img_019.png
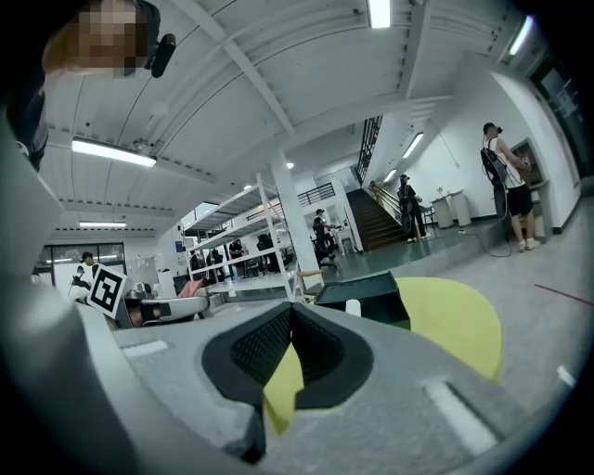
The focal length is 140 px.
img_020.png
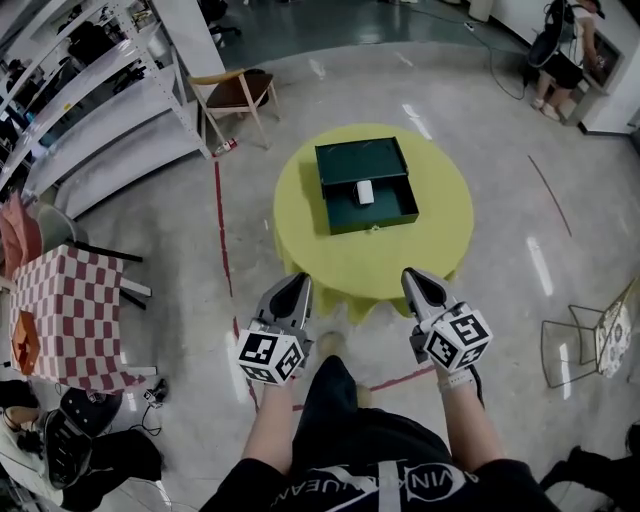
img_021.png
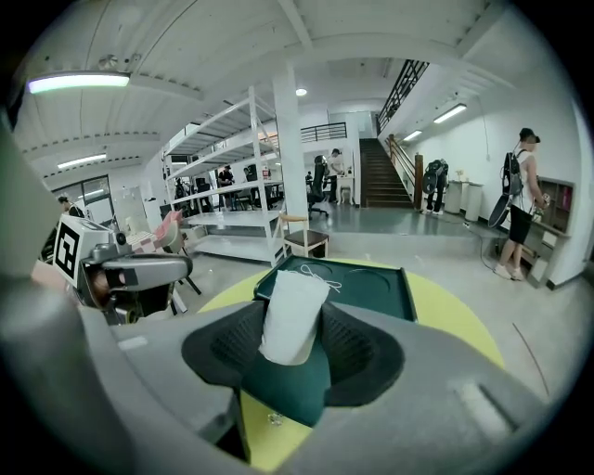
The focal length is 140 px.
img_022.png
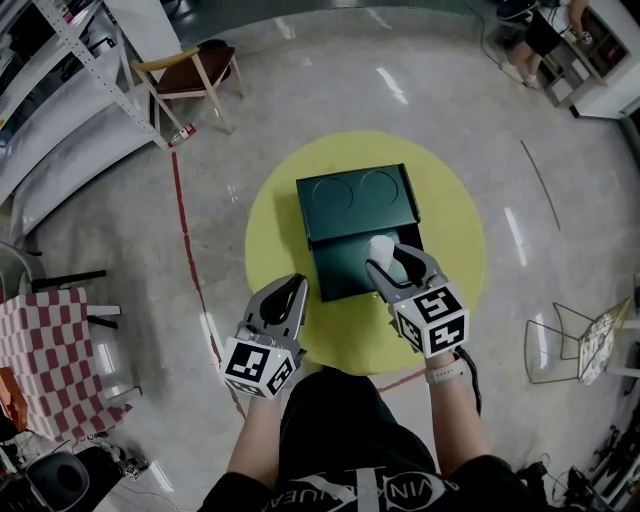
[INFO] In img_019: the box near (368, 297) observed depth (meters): 0.3
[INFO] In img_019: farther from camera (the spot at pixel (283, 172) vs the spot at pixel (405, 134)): spot at pixel (405, 134)
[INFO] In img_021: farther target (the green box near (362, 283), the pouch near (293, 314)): green box
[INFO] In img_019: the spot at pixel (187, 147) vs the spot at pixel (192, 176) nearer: spot at pixel (187, 147)
